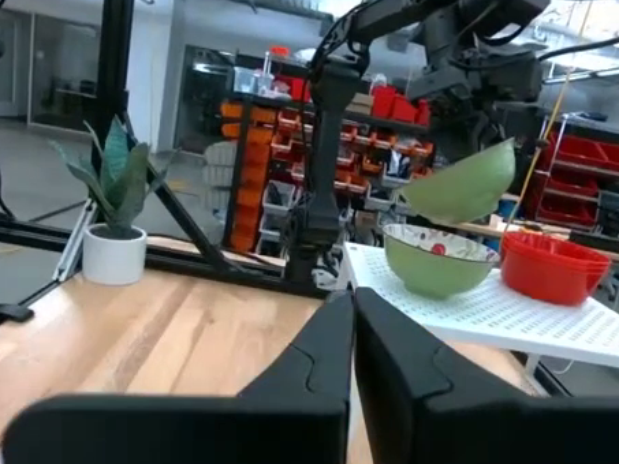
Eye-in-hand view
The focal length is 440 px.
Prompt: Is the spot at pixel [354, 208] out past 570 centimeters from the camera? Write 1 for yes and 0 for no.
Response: 0

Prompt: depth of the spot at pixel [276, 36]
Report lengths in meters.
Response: 5.047 meters.

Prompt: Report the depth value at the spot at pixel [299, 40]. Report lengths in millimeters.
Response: 5067 millimeters.

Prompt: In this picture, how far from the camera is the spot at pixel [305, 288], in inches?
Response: 33.6 inches.

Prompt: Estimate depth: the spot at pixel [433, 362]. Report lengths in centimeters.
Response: 6.8 centimeters.

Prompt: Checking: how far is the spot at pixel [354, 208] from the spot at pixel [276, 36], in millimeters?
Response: 3242 millimeters.

